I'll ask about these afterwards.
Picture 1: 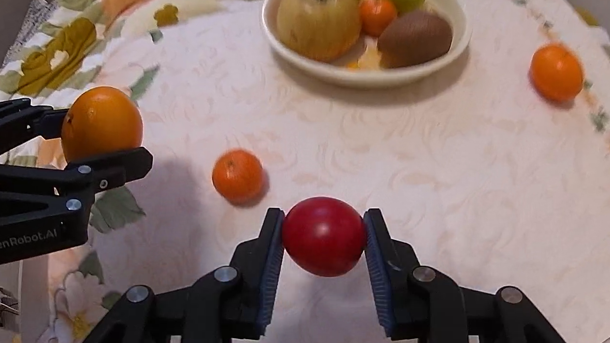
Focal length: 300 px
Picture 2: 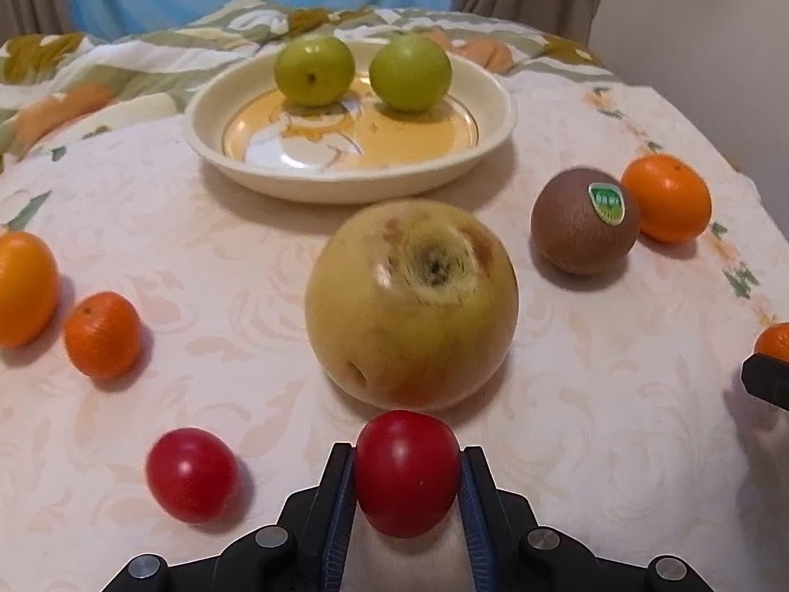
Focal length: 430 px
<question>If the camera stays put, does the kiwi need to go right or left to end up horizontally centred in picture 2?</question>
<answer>left</answer>
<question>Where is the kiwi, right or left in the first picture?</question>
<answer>right</answer>
